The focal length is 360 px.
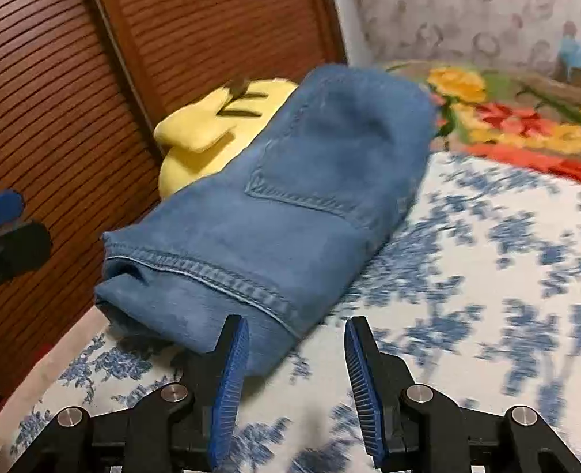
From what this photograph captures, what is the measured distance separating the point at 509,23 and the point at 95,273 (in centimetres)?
189.2

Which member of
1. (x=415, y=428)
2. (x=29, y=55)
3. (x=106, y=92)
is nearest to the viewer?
(x=415, y=428)

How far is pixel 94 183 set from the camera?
2.063 ft

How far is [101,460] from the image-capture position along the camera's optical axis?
0.200 feet

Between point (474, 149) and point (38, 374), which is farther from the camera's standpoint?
point (474, 149)

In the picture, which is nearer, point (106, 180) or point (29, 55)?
point (29, 55)

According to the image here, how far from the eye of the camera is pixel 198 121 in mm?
543

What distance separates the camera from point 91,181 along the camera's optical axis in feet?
2.036

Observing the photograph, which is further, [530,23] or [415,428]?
[530,23]

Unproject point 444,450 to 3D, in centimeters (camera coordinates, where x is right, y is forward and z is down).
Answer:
(3.0, 5.6, 4.2)

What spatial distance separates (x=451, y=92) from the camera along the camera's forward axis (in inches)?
33.62

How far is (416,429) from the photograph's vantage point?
0.066 metres

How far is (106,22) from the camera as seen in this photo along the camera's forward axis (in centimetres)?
52.6

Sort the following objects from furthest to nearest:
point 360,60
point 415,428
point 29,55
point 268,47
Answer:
point 360,60
point 268,47
point 29,55
point 415,428

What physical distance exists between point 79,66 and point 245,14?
0.432 meters

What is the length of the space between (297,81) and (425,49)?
1.081 m

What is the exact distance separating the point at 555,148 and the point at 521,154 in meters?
0.105

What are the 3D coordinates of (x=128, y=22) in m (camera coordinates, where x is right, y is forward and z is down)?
(-0.315, 0.550, -0.415)

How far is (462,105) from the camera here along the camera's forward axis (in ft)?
2.618

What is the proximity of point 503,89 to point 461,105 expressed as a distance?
0.641ft

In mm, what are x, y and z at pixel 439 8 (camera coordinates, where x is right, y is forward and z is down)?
(733, 1393, -1132)

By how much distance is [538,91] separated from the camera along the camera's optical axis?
800mm

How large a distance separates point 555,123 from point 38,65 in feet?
3.721
